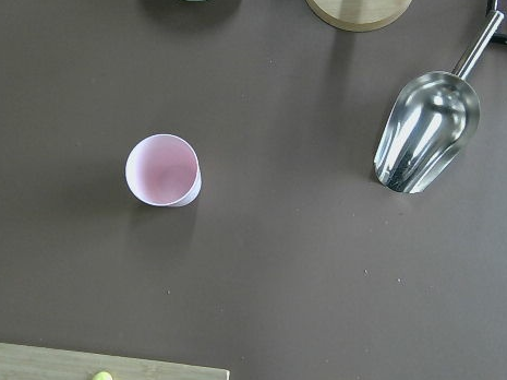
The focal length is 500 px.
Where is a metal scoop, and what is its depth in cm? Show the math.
Pixel: (433, 118)
Edge pixels: (409, 82), (479, 117)
Apparent span = √((479 - 409)² + (117 - 82)²) = 78 px
Real span ≈ 9.0 cm
Distance = focal length · real span / apparent span = 500 · 9.0 / 78 = 57.7 cm
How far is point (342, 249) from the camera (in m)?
0.592
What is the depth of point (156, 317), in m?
0.576
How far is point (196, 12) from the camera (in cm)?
64.9
